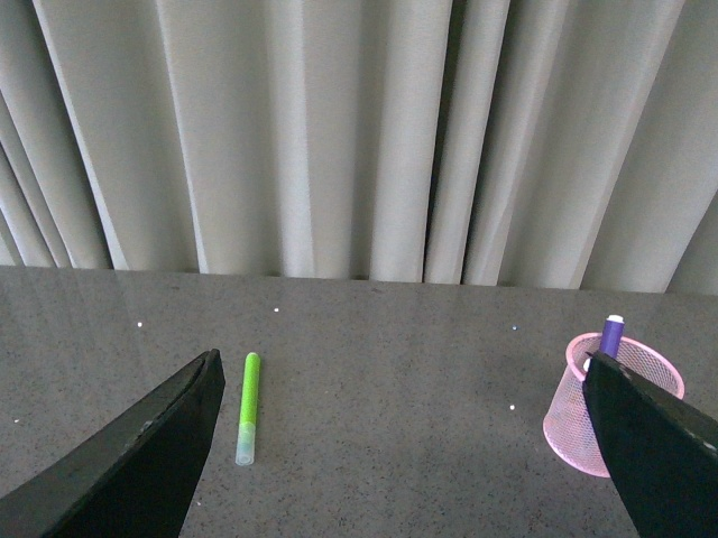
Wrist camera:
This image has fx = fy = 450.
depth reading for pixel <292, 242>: 64.2cm
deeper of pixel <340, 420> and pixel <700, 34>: pixel <700, 34>
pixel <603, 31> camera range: 50.5cm
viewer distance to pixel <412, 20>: 47.9cm
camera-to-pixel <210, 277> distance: 65.3cm
